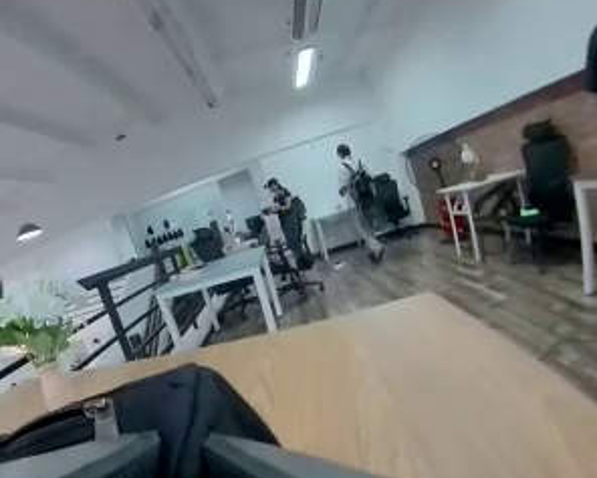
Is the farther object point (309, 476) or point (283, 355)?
point (283, 355)

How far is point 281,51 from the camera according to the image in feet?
15.17

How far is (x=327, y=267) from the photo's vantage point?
469.8 centimetres

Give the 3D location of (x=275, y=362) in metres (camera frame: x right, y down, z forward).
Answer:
(-0.032, 0.213, 0.512)

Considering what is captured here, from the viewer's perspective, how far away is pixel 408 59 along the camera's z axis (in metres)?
4.09

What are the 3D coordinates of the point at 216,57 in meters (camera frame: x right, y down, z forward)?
(-1.012, -2.707, 4.175)

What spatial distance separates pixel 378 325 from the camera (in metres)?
0.57

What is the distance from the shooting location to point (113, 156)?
513.1 cm

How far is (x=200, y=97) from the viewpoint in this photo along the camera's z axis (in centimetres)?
519.9

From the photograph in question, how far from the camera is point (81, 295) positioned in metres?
0.39

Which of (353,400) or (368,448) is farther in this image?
(353,400)

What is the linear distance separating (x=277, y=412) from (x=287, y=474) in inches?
13.10

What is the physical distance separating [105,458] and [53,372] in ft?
1.58

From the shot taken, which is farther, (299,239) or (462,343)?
(299,239)

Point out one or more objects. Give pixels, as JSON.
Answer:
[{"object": "small metal slider", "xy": [101, 420]}]

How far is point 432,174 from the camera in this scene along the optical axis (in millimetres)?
4441

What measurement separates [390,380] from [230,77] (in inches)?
218.04

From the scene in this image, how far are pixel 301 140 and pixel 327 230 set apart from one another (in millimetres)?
1657
